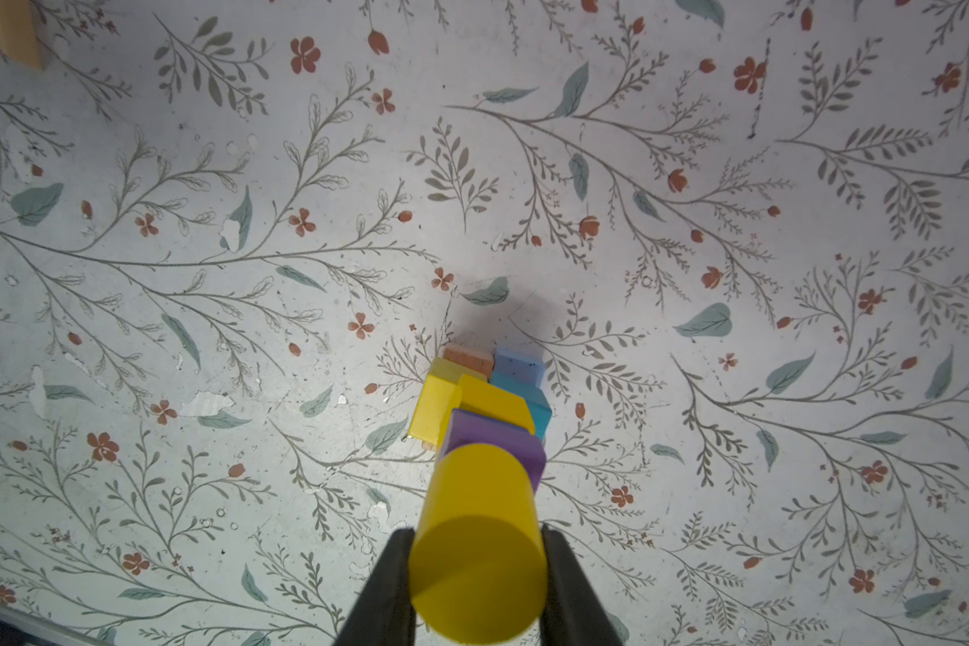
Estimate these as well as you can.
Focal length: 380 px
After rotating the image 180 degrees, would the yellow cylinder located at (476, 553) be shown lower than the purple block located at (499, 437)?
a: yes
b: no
b
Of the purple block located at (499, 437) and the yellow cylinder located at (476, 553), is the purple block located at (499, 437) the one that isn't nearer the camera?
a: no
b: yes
b
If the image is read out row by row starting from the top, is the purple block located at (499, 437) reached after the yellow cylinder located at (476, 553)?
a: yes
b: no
b
